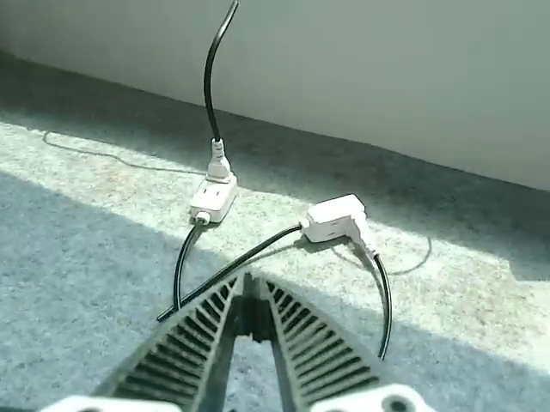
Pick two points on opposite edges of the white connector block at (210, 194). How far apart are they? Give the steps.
Physical span ~ 3.2 cm
Edge pixels: (198, 188), (230, 205)
Span in pixels = sqrt((230 - 198)**2 + (205 - 188)**2) = 36 px
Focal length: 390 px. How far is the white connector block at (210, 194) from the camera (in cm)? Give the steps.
Distance from the camera = focal length * physical span / span in pixels = 390 * 3.2 / 36 = 34.7 cm
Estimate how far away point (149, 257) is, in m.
0.287
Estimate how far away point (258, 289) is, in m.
0.104
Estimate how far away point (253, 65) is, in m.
0.432
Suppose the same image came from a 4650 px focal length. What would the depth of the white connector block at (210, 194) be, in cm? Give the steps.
Distance from the camera = focal length * physical span / span in pixels = 4650 * 3.2 / 36 = 413.3 cm
